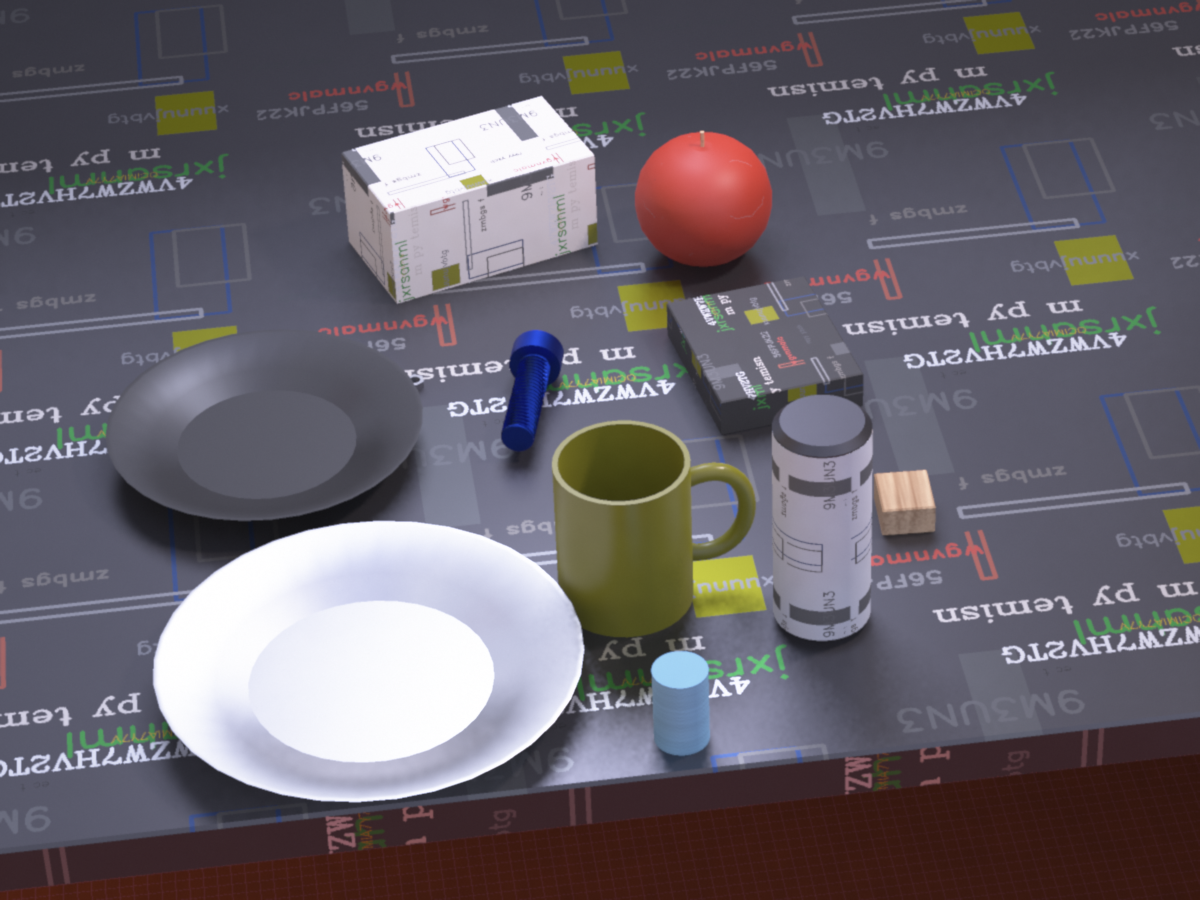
The spot at (100,110) lies at roughly eight feet from the camera.
The mug seen at (633,525) lies at roughly seven feet from the camera.
The block seen at (904,502) lies at roughly seven feet from the camera.
The box seen at (761,352) lies at roughly seven feet from the camera.
